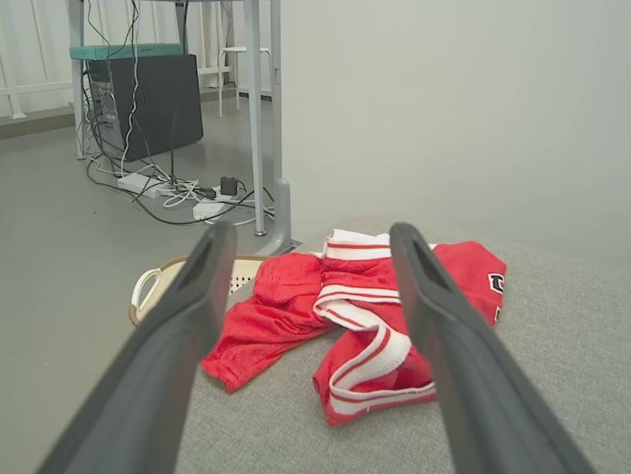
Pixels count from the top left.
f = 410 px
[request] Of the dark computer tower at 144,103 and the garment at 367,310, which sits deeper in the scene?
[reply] the dark computer tower
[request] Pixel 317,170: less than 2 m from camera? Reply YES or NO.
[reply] YES
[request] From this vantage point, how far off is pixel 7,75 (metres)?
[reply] about 2.143 m
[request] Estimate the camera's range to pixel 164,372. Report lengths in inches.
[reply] about 2.7 in
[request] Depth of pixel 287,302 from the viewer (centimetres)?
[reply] about 34.0 cm
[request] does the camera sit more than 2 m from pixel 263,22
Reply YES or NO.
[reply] NO
